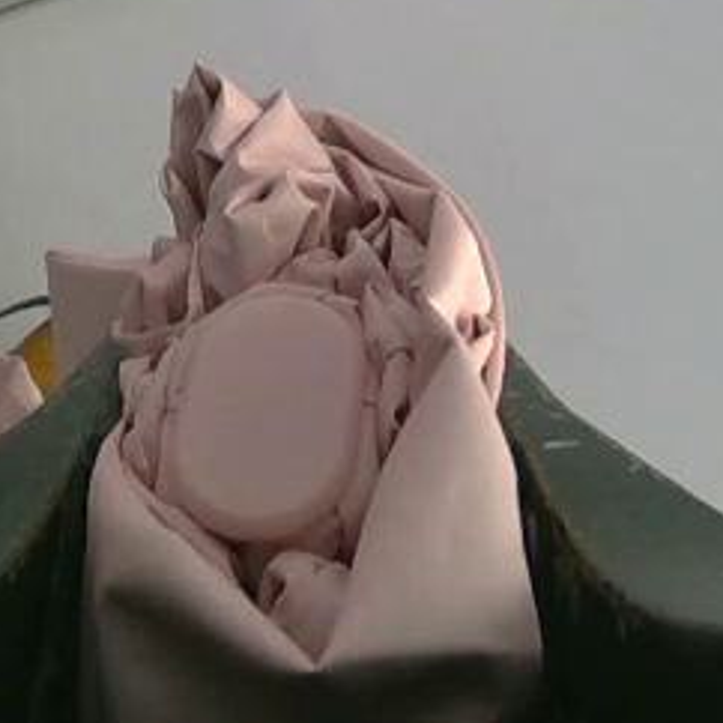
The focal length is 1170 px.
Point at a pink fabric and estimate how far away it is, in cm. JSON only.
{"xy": [294, 685], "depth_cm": 8.4}
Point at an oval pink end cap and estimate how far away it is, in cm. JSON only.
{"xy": [267, 425], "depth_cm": 10.4}
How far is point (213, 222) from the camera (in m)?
0.125
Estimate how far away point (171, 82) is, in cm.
87.6
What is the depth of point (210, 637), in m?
0.086
